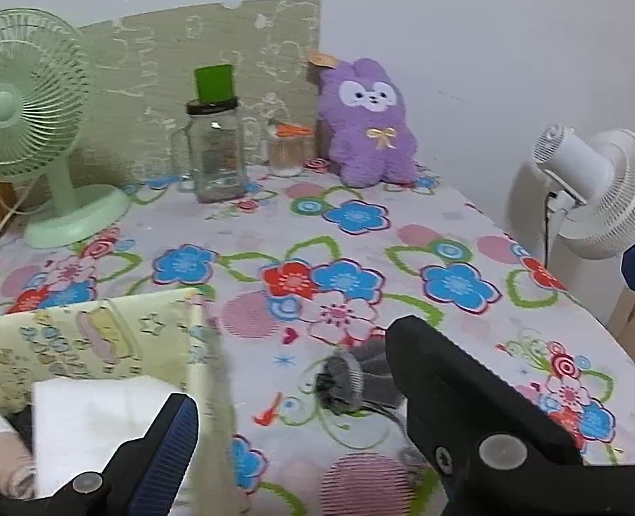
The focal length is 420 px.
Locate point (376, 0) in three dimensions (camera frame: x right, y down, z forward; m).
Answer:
(0.100, -0.439, 0.602)

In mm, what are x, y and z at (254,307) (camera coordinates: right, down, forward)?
(-57, 45, 376)

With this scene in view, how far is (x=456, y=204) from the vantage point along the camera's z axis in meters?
0.56

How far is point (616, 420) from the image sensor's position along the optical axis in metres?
0.25

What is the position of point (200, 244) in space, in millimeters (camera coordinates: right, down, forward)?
(-138, -17, 476)

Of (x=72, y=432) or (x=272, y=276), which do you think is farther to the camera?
(x=272, y=276)

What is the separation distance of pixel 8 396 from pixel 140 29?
0.56 m

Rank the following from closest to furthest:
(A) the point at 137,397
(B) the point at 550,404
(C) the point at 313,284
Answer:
(A) the point at 137,397, (B) the point at 550,404, (C) the point at 313,284

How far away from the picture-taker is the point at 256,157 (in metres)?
0.70

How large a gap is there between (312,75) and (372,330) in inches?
18.93

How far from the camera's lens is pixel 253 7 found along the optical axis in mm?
568

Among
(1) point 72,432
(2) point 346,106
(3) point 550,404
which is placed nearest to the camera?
(1) point 72,432

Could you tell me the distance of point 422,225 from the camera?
0.51m

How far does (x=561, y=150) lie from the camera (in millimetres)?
644

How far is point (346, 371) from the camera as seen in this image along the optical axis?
0.26m

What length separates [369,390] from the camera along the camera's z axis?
256 millimetres

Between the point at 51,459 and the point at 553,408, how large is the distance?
0.33 metres

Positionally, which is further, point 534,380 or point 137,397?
point 534,380

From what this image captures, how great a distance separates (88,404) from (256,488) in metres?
0.12

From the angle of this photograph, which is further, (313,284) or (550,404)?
(313,284)

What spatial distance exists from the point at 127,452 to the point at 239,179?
512 millimetres

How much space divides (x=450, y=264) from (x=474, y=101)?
1.553 ft

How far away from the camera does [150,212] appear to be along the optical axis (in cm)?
55.5
